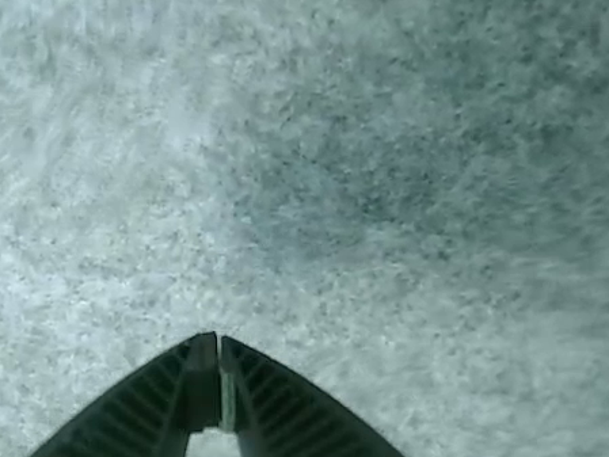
[request] Camera-to-spot at (509, 128) range?
[reply] From the lens, the spot at (509, 128) is about 144 millimetres away.
[request] How far are the spot at (442, 82) and the spot at (231, 414) from each other?
[reply] The spot at (231, 414) lies at a distance from the spot at (442, 82) of about 85 millimetres.
[request] I'd like the distance from the camera to the spot at (231, 414).
[reply] Looking through the camera, the spot at (231, 414) is about 112 millimetres away.
[request] Need the farther of the spot at (288, 411) and the spot at (201, 128) from the camera.
[reply] Comparing the spot at (201, 128) and the spot at (288, 411), the more distant object is the spot at (201, 128).
